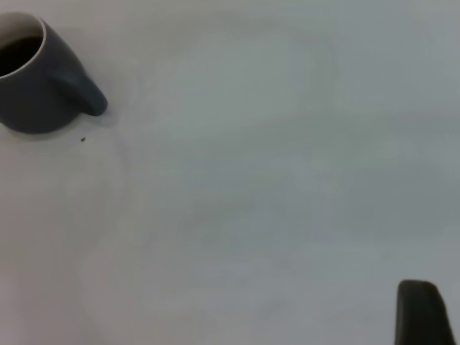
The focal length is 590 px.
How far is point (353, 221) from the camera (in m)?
0.51
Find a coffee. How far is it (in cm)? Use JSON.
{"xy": [16, 54], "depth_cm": 56.0}
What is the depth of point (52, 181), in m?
0.54
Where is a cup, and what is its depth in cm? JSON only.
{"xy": [46, 86], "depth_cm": 51.4}
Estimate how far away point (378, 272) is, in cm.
48.4
